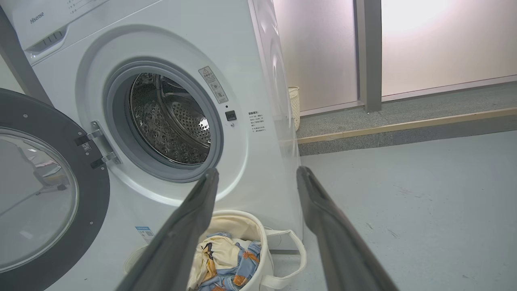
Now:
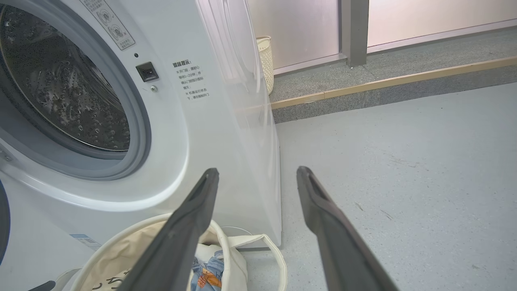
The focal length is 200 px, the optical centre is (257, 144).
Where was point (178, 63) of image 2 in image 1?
[251, 112]
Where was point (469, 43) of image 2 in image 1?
[477, 94]
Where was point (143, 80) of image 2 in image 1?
[227, 119]
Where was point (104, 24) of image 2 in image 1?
[213, 90]
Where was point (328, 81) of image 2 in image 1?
[347, 123]
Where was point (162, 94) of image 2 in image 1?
[236, 128]
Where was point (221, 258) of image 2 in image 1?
[259, 244]
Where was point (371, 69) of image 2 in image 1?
[385, 115]
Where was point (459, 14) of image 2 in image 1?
[466, 70]
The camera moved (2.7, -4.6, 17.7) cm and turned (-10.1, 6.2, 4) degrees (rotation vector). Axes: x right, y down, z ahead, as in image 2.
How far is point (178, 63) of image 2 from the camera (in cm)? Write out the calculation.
Match in image 1: (251, 112)
Lens distortion: small
With the camera's turn undone = (251, 112) rotated by (10.1, -6.2, -4) degrees = (225, 75)
Parallax in x = 225 - 178 = 47 px
Pixels from centre = 225 - 257 = -32 px
Depth = (focal length · move right - pixels from centre · move ahead) / parallax = (200 · 2.7 - (-32) · 17.7) / 47 = (540 - (-566.4)) / 47 = 1106.4 / 47 = 23.5 cm
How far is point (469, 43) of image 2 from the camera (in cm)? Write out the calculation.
Match in image 1: (477, 94)
Lens distortion: too large to triangulate
Estimated depth ≈ 94.4 cm
